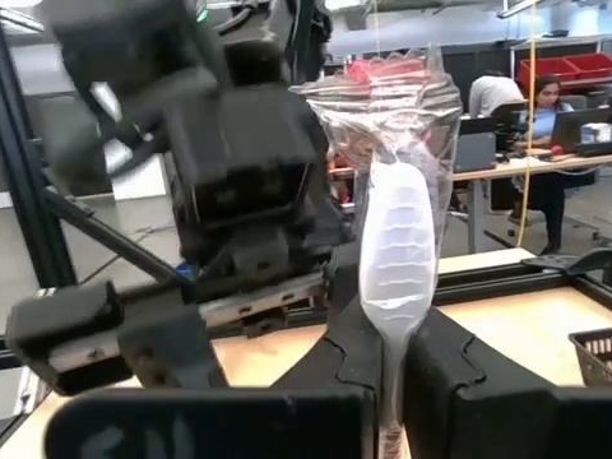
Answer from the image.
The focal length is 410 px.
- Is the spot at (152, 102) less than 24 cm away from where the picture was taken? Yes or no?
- yes
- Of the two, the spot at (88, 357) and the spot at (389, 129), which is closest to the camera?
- the spot at (389, 129)
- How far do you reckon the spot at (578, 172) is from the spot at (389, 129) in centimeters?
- about 309.5 cm
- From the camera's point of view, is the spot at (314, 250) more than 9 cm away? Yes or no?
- yes
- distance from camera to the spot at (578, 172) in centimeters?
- about 258.6 cm
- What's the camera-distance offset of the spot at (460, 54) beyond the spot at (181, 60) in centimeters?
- about 418.6 cm
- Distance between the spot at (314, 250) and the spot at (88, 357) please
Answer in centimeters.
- about 9.8 cm
